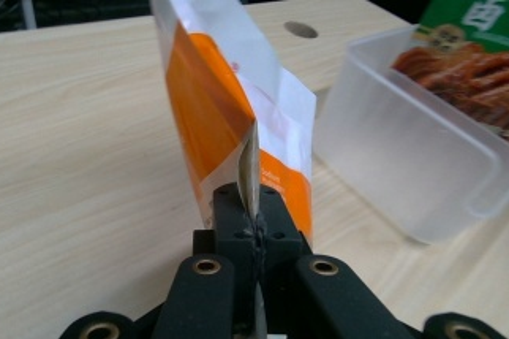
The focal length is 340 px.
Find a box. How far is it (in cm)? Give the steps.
Location: (435, 170)
Endpoints: (341, 71), (500, 211)
Size in pixels = √((500 − 341)² + (211 − 71)²) = 212 px
True size ≈ 14.0 cm
Distance = focal length × true size ÷ size in pixels = 340 × 14.0 ÷ 212 = 22.5 cm
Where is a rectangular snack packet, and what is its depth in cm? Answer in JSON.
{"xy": [247, 141], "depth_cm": 9.9}
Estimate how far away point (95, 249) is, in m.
0.204
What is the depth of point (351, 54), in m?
0.247
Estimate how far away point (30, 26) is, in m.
1.434
